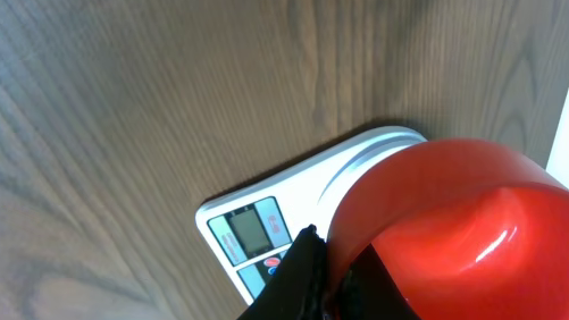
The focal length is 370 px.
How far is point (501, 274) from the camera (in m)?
0.112
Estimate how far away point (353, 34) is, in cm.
27.5
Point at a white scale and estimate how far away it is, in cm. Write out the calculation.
Position in the image: (251, 221)
Edge pixels: (219, 260), (370, 130)
Span in the image = √((370 - 219)² + (260 - 130)²) = 199 px
True span ≈ 16.7 cm
Distance = focal length · true span / span in the image = 370 · 16.7 / 199 = 31.1 cm
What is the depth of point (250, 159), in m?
0.286
